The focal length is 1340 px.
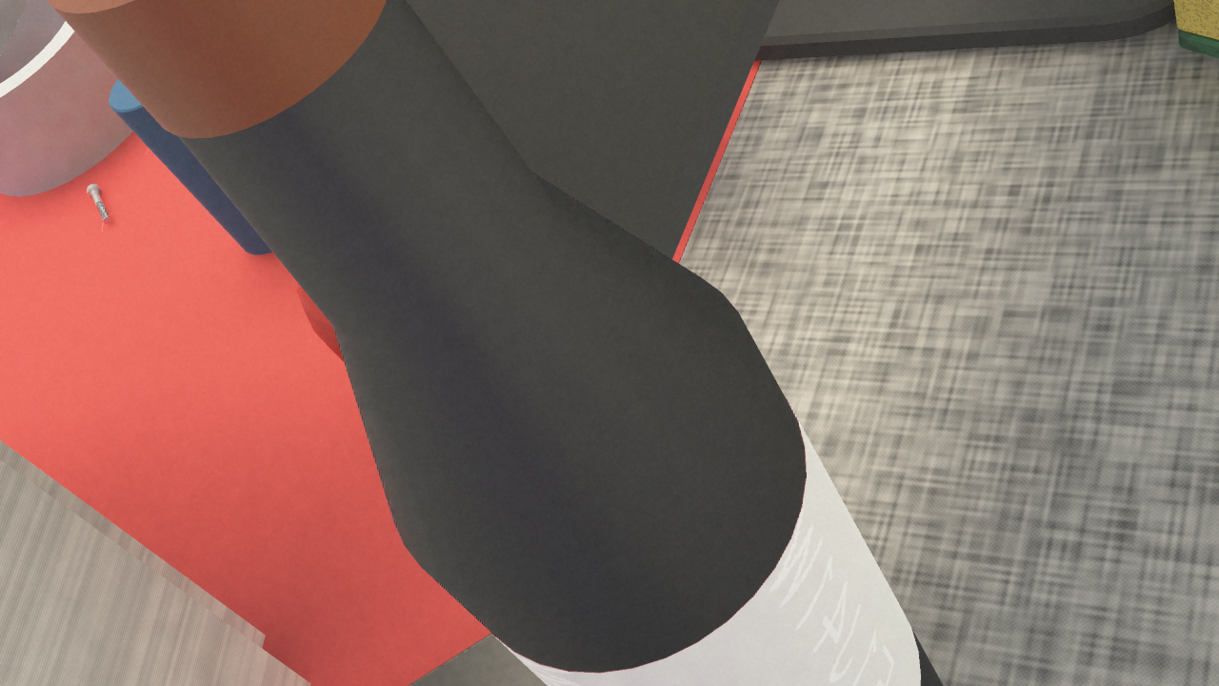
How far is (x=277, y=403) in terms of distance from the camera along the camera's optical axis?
1.449ft

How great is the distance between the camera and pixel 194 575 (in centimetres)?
41.0

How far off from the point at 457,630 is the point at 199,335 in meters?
0.182

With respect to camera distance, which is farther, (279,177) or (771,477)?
(771,477)

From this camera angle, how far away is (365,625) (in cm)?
37.1

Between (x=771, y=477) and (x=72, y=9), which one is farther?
(x=771, y=477)

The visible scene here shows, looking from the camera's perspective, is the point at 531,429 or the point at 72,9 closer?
the point at 72,9

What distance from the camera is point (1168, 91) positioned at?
1.209 feet

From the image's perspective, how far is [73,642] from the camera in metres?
0.291

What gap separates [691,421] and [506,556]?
1.20 inches

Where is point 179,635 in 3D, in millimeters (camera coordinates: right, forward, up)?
(-103, 322, -70)

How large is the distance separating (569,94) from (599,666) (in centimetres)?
10.9

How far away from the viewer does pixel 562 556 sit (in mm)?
175

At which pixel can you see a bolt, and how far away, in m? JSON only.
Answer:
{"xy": [96, 194], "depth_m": 0.562}

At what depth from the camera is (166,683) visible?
0.315 metres

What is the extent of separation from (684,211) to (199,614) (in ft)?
0.513

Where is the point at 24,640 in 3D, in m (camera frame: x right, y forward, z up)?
(-0.122, 0.279, -0.062)

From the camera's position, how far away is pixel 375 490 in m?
0.400
